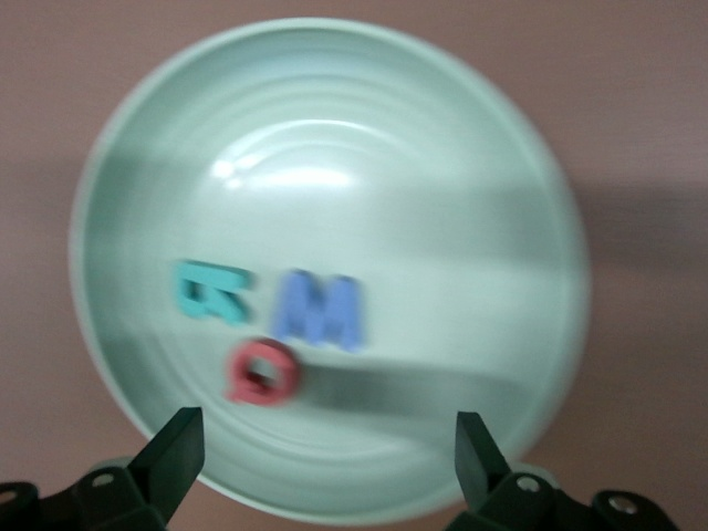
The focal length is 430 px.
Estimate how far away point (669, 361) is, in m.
0.173
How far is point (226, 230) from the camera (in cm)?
18.8
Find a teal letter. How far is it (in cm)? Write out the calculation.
Pixel: (211, 290)
Edges: (207, 316), (216, 264)
Size in pixels = sqrt((216 - 207)^2 + (316 - 264)^2) = 53 px
Actual size ≈ 2.5 cm
Distance from the camera = focal length * actual size / size in pixels = 430 * 2.5 / 53 = 20.3 cm
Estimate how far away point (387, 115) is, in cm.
16.2
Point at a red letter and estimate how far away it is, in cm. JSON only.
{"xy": [263, 371], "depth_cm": 19.9}
